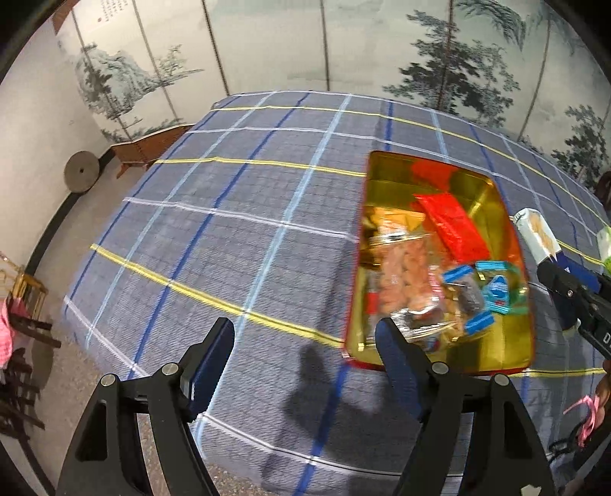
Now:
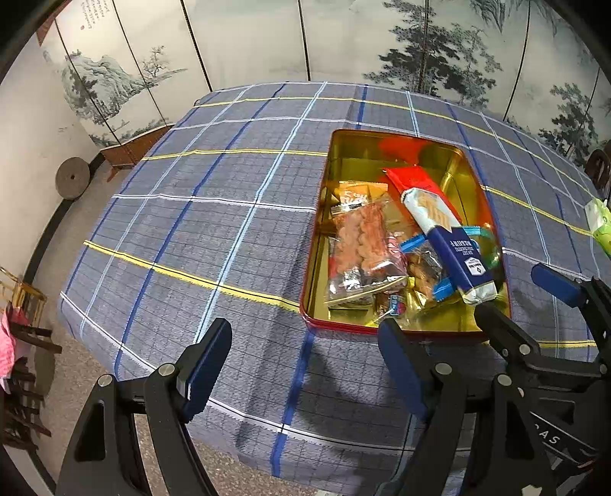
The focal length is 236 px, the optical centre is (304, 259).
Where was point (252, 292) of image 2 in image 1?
[283, 321]
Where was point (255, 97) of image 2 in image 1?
[278, 104]
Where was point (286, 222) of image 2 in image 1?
[318, 247]
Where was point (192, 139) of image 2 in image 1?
[211, 144]
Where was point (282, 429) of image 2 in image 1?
[310, 461]
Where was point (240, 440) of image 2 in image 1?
[266, 471]
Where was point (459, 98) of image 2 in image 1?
[477, 116]
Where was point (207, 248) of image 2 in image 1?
[232, 270]
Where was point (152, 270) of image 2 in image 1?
[168, 287]
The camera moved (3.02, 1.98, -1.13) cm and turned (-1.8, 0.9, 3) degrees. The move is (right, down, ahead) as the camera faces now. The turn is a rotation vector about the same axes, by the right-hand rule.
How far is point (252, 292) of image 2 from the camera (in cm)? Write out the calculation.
Match in image 1: (283, 321)
Lens distortion: small
Without the rotation = (283, 321) rotated by (1.8, -0.9, -3) degrees = (282, 314)
Parallax in x = 282 - 252 = 30 px
Pixels from centre = 282 - 304 = -22 px
Depth = (focal length * move right - pixels from centre * move ahead) / parallax = (236 * 3.02 - (-22) * (-1.13)) / 30 = (712.72 - 24.86) / 30 = 687.86 / 30 = 22.9 cm
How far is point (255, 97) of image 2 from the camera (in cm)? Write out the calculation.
Match in image 1: (278, 104)
Lens distortion: too large to triangulate
Depth by eye: about 45.8 cm
